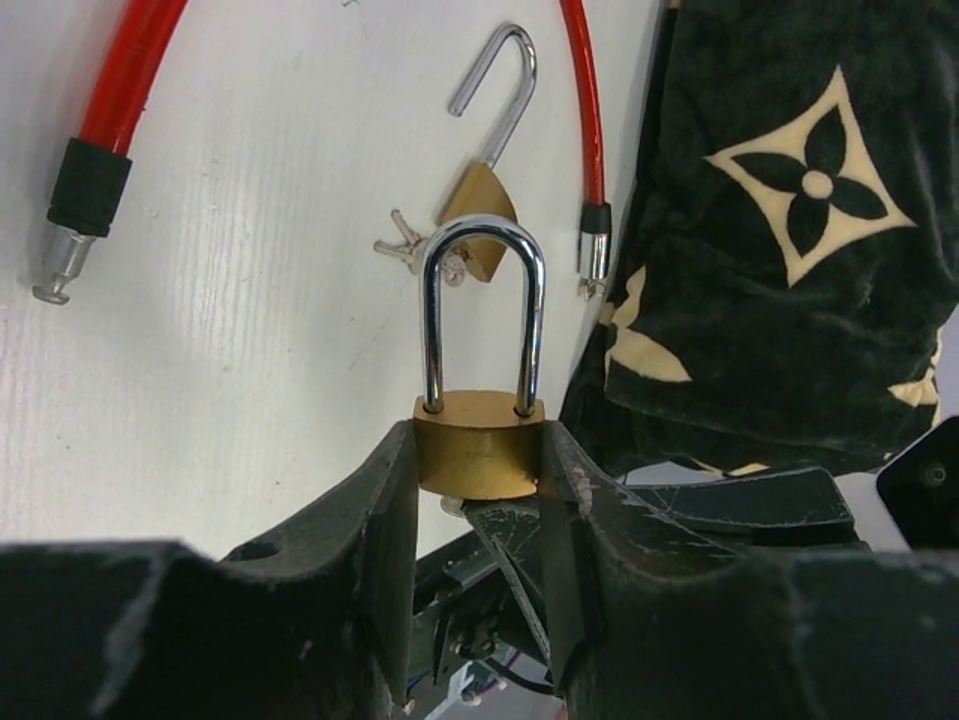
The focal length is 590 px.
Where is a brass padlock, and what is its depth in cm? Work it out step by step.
Location: (477, 435)
Endpoints: (424, 357), (538, 357)
Size in pixels = 538 − 424 = 114 px
True size ≈ 2.5 cm
Depth = focal length × true size / size in pixels = 590 × 2.5 / 114 = 12.9 cm
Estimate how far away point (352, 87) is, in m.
0.251
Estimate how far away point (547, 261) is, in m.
0.445
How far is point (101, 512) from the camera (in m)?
0.209
